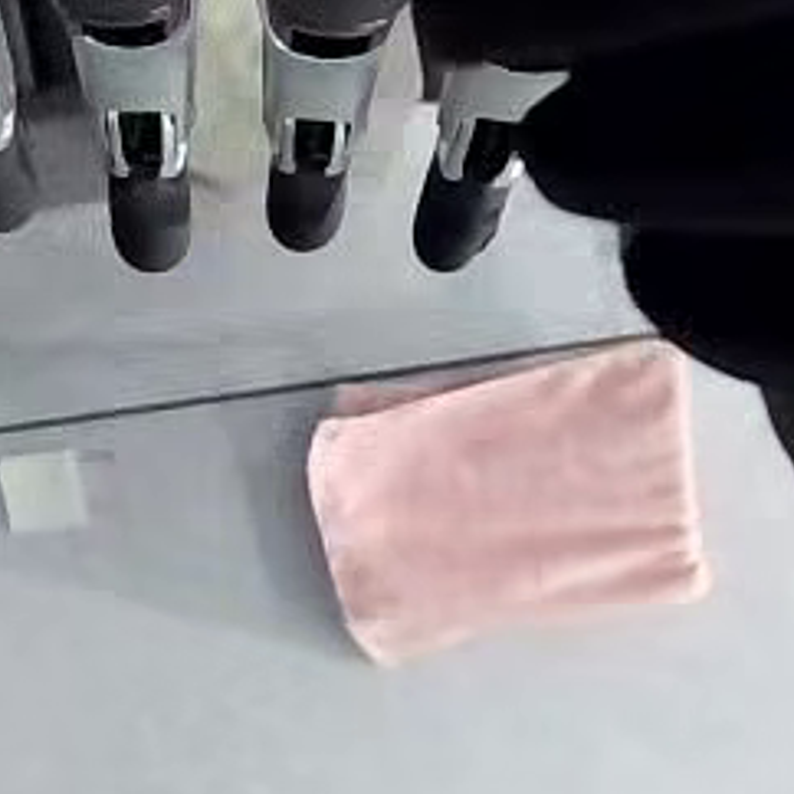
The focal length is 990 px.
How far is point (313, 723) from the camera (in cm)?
103.6
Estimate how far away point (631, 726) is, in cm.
102.3
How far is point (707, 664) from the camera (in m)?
1.009
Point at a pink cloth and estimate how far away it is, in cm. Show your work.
Pixel: (510, 500)
Endpoints: (323, 532), (690, 477)
Size in pixels = √((690 − 323)² + (532 − 477)²) = 371 px
True size ≈ 34.5 cm
Depth = focal length × true size ÷ size in pixels = 990 × 34.5 ÷ 371 = 92.1 cm
